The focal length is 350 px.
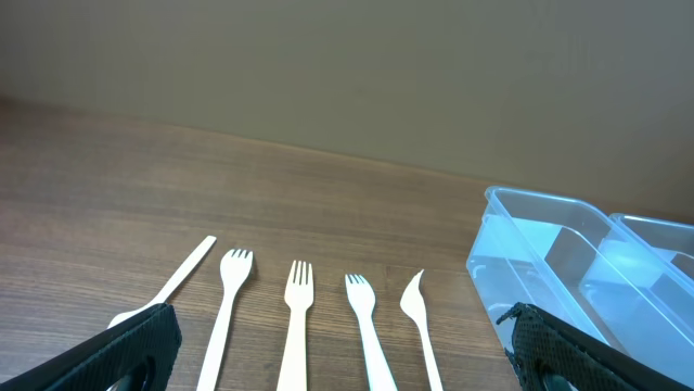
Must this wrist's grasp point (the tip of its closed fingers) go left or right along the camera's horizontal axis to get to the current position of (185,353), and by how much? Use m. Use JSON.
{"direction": "left", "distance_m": 0.118}

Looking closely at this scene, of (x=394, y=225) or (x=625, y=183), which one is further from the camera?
(x=625, y=183)

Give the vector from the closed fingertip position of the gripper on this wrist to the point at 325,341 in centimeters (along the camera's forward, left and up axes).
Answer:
(19.4, 1.7, -8.5)

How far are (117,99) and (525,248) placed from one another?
63.2 cm

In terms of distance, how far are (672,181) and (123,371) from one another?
2.883 feet

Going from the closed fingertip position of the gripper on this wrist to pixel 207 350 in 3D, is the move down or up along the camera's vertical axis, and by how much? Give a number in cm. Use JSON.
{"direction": "down", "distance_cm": 8.1}

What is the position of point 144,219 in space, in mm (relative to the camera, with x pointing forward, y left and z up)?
(374, 217, -25)

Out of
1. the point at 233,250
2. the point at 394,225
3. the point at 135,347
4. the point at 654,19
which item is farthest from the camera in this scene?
the point at 654,19

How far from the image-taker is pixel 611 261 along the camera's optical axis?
1.181ft

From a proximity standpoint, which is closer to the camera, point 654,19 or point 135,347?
point 135,347

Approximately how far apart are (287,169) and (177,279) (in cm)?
25.8

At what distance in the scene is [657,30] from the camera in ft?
1.692

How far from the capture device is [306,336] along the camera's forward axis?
290mm

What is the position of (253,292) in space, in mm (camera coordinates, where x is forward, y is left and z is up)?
(318, 85, -87)

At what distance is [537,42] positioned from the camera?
1.725 feet

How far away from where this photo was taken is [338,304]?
1.072ft

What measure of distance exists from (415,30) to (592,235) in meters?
0.360

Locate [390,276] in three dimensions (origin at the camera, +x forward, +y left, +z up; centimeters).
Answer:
(37.4, -4.6, -8.4)

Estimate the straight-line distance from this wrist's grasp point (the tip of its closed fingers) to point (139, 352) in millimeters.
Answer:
49

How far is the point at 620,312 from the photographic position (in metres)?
0.353

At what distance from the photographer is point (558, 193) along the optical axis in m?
0.667

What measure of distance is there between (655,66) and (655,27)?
6.1 cm

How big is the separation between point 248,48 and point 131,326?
21.03 inches

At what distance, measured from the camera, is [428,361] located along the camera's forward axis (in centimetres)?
29.0

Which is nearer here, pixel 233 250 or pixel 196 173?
pixel 233 250

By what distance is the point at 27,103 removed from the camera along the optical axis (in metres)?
0.554

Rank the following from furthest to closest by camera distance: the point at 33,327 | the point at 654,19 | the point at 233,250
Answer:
the point at 654,19
the point at 233,250
the point at 33,327
